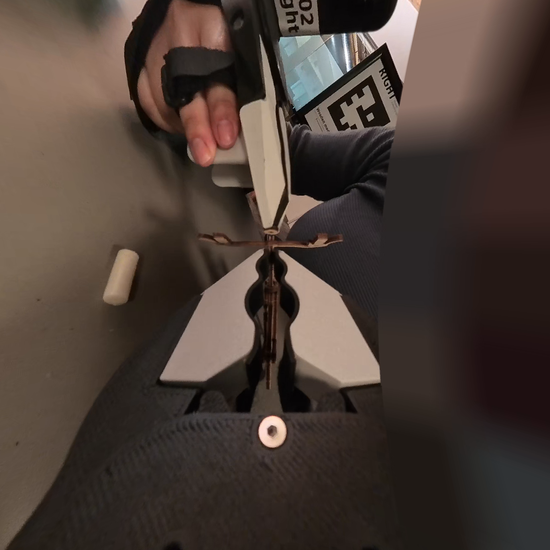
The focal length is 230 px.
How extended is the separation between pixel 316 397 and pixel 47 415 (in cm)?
8.6

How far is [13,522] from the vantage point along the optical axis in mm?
60

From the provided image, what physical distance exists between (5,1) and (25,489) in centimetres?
22.6

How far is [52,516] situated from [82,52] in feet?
0.816

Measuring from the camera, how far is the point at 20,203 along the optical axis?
91mm

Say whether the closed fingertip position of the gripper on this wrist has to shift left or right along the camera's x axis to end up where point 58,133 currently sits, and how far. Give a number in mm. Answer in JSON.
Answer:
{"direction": "left", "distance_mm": 111}

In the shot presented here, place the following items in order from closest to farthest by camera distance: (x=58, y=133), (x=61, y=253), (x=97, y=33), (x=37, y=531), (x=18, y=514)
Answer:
(x=37, y=531) → (x=18, y=514) → (x=61, y=253) → (x=58, y=133) → (x=97, y=33)

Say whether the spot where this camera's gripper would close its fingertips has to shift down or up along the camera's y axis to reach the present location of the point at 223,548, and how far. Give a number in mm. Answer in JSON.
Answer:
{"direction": "down", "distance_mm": 58}

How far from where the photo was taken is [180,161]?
21.5 cm

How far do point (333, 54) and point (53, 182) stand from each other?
20.275 ft

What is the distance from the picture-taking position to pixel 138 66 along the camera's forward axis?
156 millimetres

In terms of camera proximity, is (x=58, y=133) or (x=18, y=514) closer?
(x=18, y=514)

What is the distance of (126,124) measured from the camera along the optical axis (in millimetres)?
169

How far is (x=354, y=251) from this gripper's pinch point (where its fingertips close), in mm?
153

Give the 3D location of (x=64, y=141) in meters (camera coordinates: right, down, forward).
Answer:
(-0.109, -0.070, 0.120)

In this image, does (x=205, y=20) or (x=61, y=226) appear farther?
(x=205, y=20)

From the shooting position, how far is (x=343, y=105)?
76.2 centimetres

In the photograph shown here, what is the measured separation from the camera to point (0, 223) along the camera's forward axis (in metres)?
0.084

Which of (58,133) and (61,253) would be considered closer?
(61,253)

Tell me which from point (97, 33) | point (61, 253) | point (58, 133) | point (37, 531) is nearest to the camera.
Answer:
point (37, 531)

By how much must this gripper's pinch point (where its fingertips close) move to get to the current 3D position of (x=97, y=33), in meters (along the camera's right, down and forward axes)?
(-0.142, -0.178, 0.032)

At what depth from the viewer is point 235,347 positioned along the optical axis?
0.074 m

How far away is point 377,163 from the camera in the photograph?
319mm

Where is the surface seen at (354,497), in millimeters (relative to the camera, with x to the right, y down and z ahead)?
(14, 40, 41)

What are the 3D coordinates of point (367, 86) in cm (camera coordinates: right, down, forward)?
(29.4, -59.6, 72.9)

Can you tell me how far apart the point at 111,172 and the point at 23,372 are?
0.376 ft
